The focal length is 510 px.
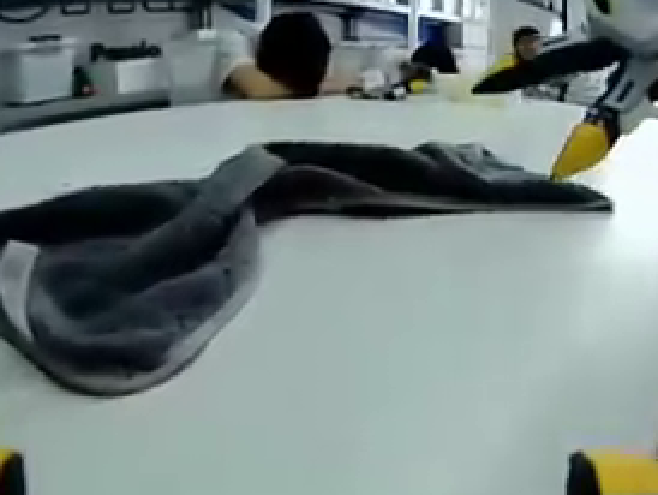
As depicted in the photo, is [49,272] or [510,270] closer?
[49,272]

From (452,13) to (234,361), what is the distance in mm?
5251

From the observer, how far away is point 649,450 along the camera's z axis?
0.603 feet

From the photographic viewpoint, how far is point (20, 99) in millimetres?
2000

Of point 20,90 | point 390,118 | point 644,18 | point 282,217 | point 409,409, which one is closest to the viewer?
point 409,409

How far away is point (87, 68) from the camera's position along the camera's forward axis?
214.2cm

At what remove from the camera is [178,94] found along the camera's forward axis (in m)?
2.266

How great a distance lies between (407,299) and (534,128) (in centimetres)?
99.2

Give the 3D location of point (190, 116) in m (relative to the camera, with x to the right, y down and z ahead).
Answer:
(-0.335, -0.316, 1.173)

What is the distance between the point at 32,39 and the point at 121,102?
0.627 meters

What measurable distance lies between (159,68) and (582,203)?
2268 millimetres

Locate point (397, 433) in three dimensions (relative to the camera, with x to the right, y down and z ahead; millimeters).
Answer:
(30, 80, 208)

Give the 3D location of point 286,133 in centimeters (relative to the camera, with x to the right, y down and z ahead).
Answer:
(-7.9, -21.3, 93.2)

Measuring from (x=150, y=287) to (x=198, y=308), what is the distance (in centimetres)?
4.4

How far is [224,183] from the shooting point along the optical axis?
0.418 metres

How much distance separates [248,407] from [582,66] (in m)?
0.358

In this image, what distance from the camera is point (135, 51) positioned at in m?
2.463

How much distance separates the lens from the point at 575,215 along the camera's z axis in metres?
0.508

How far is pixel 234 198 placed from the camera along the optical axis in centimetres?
40.0

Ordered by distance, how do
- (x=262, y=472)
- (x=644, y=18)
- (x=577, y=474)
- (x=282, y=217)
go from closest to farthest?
(x=577, y=474), (x=262, y=472), (x=644, y=18), (x=282, y=217)

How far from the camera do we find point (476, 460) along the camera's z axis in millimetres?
191

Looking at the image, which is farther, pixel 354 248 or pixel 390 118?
pixel 390 118

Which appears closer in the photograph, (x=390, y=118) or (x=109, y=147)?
(x=109, y=147)
